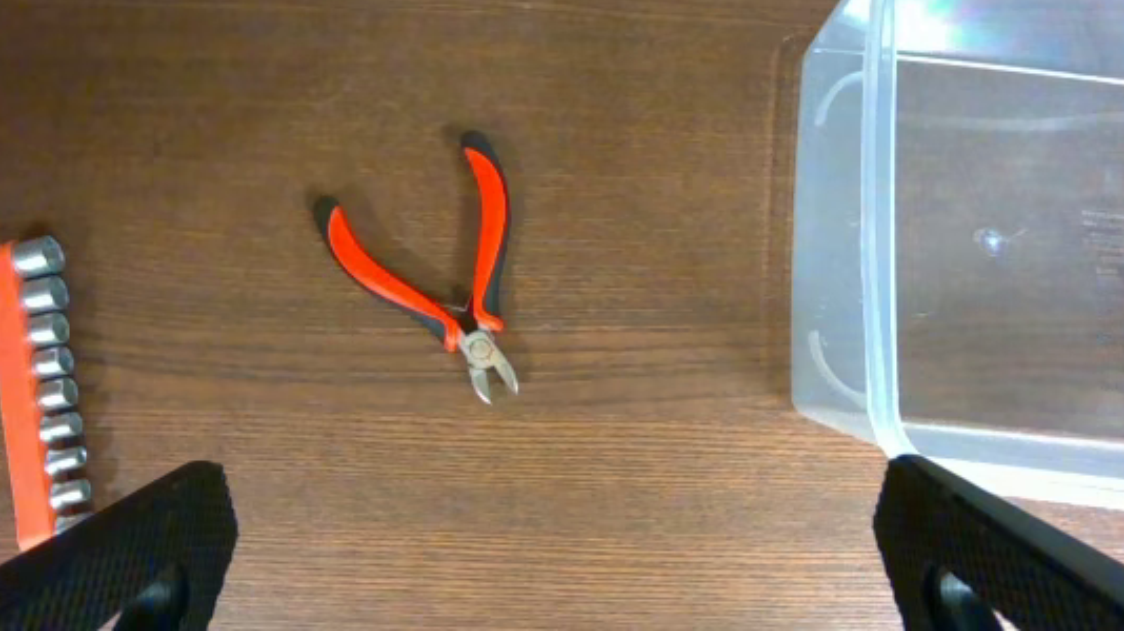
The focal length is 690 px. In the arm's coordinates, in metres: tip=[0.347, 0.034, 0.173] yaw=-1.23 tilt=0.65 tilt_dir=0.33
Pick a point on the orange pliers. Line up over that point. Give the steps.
Orange pliers: at (466, 333)
Where the gripper would land: (551, 425)
Offset right in the picture ~ -0.035 m
Offset up in the picture ~ 0.036 m
Picture right, in the arm's axes = (cos(yaw), sin(yaw)) = (cos(-1.23), sin(-1.23)) = (0.334, -0.942)
Picture up, in the arm's axes = (-sin(yaw), cos(yaw)) = (0.942, 0.334)
Move = offset right * picture right + offset up * picture up = -0.035 * (0.334, -0.942) + 0.036 * (0.942, 0.334) = (0.022, 0.045) m
Goal = tip + move = (0.347, 0.034) + (0.022, 0.045) = (0.369, 0.079) m
Distance to move = sqrt(0.022**2 + 0.045**2) = 0.050 m
Lined up already (within 0.02 m)? 0.050 >= 0.02, so no
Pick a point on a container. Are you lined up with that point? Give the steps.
Container: at (1013, 219)
Where the gripper would land: (551, 425)
Offset right in the picture ~ 0.199 m
Offset up in the picture ~ 0.089 m
Picture right, in the arm's axes = (cos(yaw), sin(yaw)) = (cos(-1.23), sin(-1.23)) = (0.334, -0.942)
Picture up, in the arm's axes = (-sin(yaw), cos(yaw)) = (0.942, 0.334)
Move = offset right * picture right + offset up * picture up = 0.199 * (0.334, -0.942) + 0.089 * (0.942, 0.334) = (0.150, -0.158) m
Goal = tip + move = (0.347, 0.034) + (0.150, -0.158) = (0.497, -0.124) m
Distance to move = sqrt(0.150**2 + (-0.158)**2) = 0.218 m
Lined up (within 0.02 m)? 0.218 >= 0.02, so no
